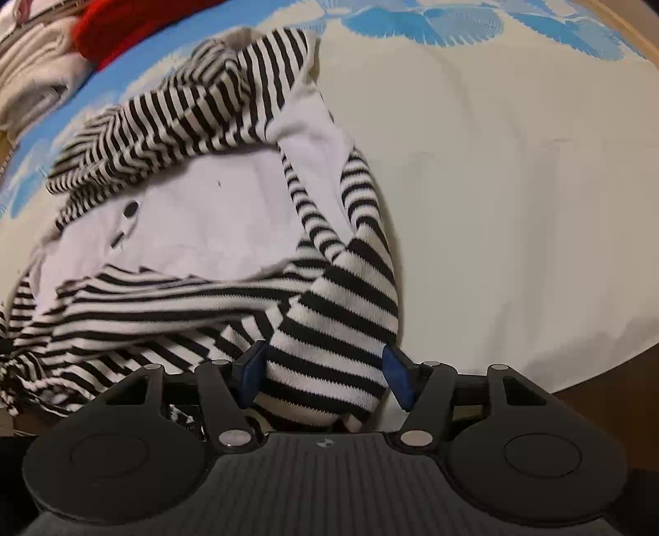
| deeper of the spot at pixel column 429, row 317 and the spot at pixel column 366, row 79 | the spot at pixel column 366, row 79 |
| estimated depth of the spot at pixel column 276, row 215 | 23 cm |
| the spot at pixel column 82, row 430 z-depth | 5 cm |
| camera-to-spot at pixel column 298, row 321 distance | 14 cm |
| distance camera to the spot at pixel column 122, row 273 | 23 cm |
| distance the spot at pixel column 366, row 79 to the spot at pixel column 82, row 430 | 35 cm |
